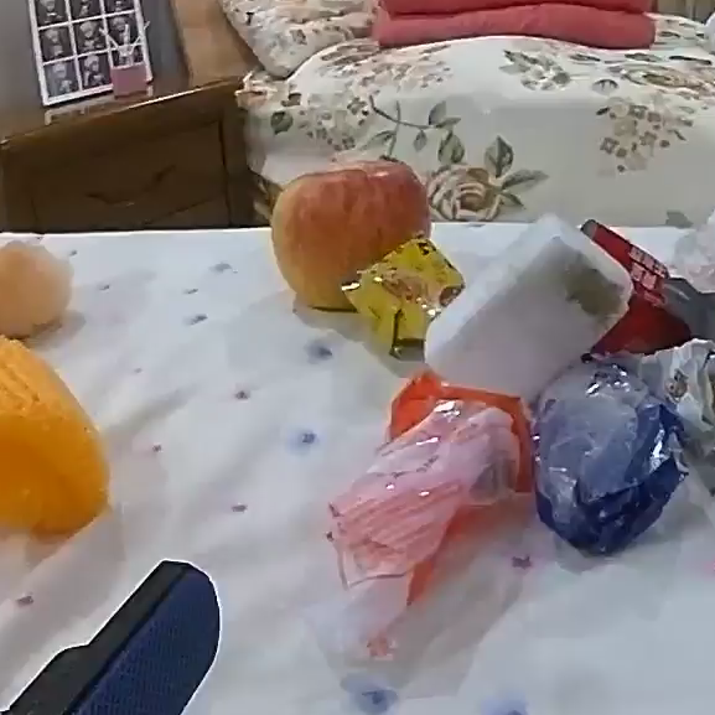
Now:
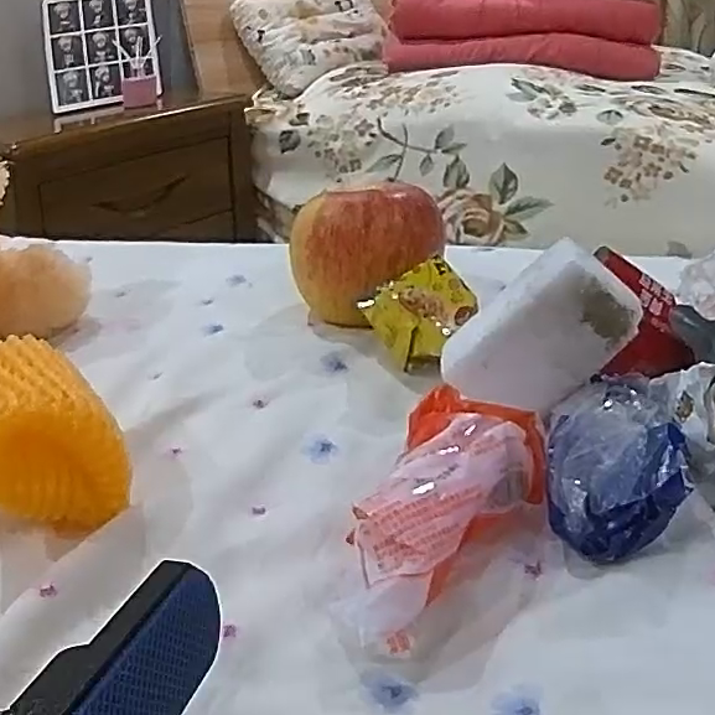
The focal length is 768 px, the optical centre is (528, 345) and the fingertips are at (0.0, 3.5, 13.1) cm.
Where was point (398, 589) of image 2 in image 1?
[376, 590]
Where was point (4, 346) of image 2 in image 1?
out of view
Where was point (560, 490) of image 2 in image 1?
[548, 478]
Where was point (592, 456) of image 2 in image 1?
[580, 443]
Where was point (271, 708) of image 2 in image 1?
out of view
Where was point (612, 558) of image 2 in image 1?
[604, 548]
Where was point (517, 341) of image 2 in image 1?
[500, 324]
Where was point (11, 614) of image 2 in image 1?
out of view
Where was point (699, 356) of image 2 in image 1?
[693, 331]
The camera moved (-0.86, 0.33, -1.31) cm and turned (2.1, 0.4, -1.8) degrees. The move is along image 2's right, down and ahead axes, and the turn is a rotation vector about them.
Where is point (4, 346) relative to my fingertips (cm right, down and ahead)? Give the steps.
Same point in image 1: out of view, so can't triangulate
Estimated depth ≈ 25.5 cm
Right of the camera ≈ -21.0 cm
Down from the camera ≈ 0.0 cm
Offset = (right, down, depth) - fingertips = (-21.0, 0.0, 25.5) - (0.0, 3.5, 13.1) = (-21.0, -3.5, 12.4) cm
Between the fingers? no
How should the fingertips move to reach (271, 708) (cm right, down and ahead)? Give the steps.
Same point in image 1: out of view, so can't triangulate
Estimated depth ≈ 19.5 cm
Right of the camera ≈ -7.4 cm
Down from the camera ≈ 10.5 cm
Offset = (right, down, depth) - fingertips = (-7.4, 10.5, 19.5) - (0.0, 3.5, 13.1) = (-7.4, 7.0, 6.4) cm
Between the fingers? no
